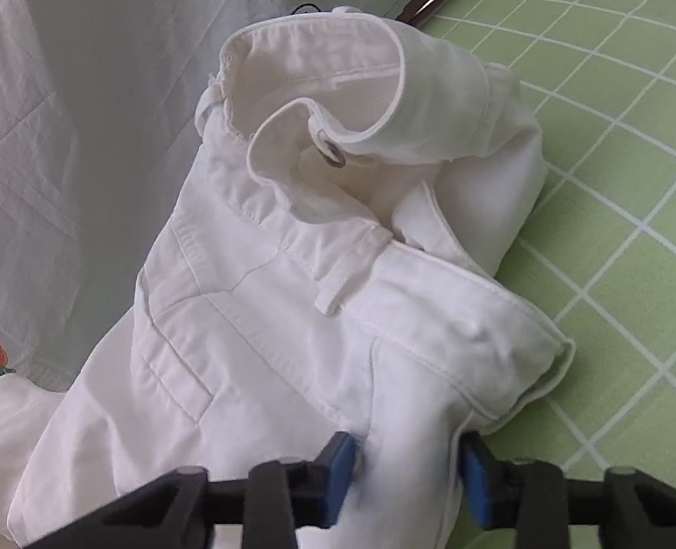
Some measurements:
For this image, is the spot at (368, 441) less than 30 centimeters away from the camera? yes
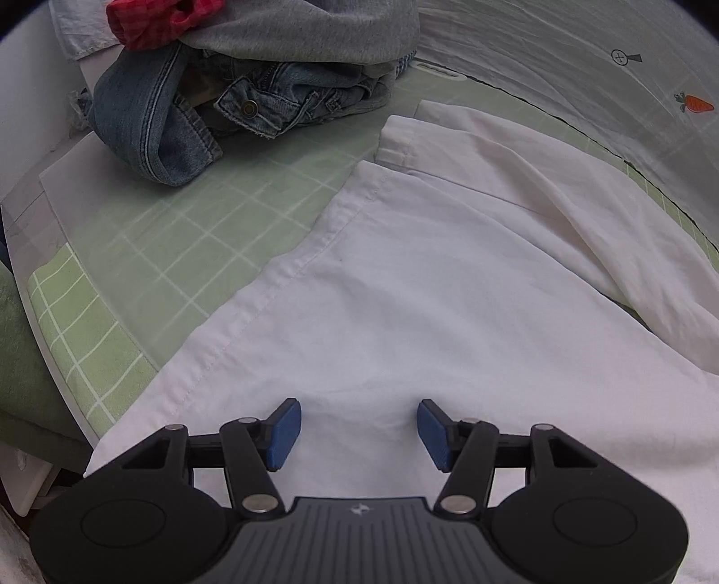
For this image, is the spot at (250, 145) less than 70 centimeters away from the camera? yes
